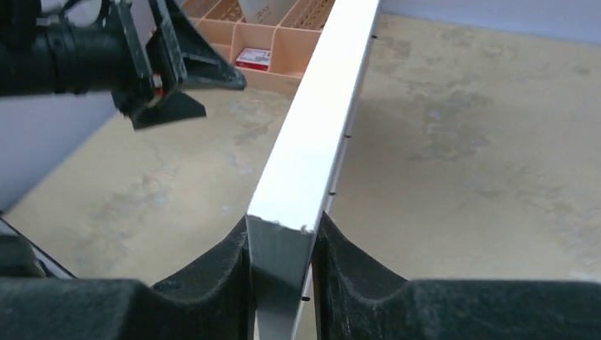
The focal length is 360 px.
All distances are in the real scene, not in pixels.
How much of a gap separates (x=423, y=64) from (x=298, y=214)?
2.006 feet

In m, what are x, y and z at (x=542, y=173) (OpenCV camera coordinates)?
(0.308, 0.004, 0.466)

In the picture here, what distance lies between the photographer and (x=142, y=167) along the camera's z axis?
0.585 meters

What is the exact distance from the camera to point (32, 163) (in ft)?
1.990

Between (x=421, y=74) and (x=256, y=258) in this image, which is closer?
(x=256, y=258)

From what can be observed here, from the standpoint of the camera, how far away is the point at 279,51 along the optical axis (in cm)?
62.7

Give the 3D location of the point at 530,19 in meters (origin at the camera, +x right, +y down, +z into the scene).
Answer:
(0.397, -0.259, 0.636)

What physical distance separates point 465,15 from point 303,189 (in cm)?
72.7

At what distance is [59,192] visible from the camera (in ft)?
1.906

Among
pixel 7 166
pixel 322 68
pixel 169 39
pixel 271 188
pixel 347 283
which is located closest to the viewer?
pixel 347 283

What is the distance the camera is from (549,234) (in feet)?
1.364

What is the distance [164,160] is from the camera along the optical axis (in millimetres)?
586

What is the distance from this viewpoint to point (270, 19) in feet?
2.227

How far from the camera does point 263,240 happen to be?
0.096m

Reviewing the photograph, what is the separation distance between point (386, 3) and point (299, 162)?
2.463ft

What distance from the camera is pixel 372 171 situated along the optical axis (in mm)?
509

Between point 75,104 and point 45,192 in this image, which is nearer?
point 45,192

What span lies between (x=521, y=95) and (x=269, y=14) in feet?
1.455

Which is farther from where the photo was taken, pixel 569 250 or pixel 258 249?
pixel 569 250

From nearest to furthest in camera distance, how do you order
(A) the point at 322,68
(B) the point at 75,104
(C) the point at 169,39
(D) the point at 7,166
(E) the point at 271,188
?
(E) the point at 271,188 < (A) the point at 322,68 < (C) the point at 169,39 < (D) the point at 7,166 < (B) the point at 75,104

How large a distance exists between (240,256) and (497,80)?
60.8 centimetres

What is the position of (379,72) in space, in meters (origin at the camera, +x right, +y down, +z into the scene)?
(0.136, -0.168, 0.635)

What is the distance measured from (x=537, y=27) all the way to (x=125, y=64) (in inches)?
26.38
